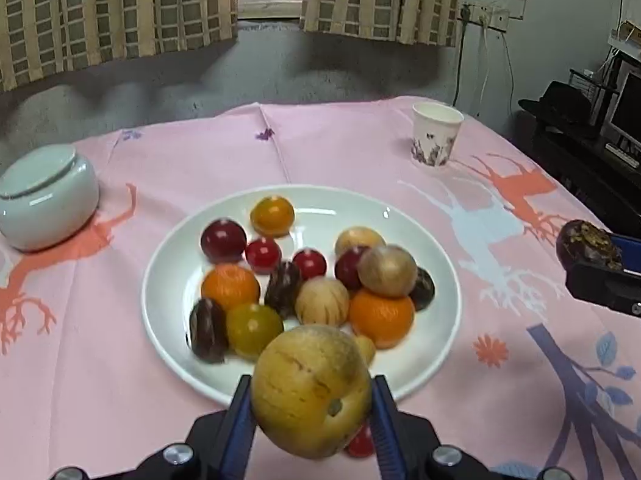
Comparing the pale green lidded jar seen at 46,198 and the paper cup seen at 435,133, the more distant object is the paper cup.
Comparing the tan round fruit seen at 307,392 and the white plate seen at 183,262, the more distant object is the white plate.
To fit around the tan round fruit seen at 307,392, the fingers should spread 3.6 cm.
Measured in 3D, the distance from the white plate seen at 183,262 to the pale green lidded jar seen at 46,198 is 18.0 cm.
